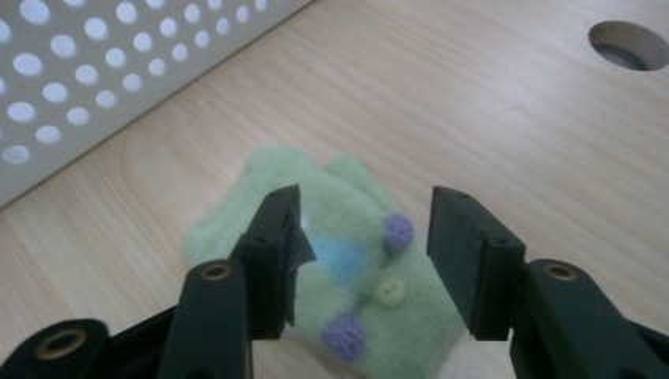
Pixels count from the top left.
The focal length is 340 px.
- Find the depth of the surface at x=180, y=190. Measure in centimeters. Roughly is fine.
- 17 cm.
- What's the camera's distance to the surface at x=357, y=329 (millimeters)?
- That's 119 mm.
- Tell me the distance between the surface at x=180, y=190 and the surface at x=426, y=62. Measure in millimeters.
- 162 mm or so.
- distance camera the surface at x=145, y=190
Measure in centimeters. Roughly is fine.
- Estimated at 17 cm.
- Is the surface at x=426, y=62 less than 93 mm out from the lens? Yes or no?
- No.
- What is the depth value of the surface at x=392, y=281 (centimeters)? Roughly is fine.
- It's 13 cm away.
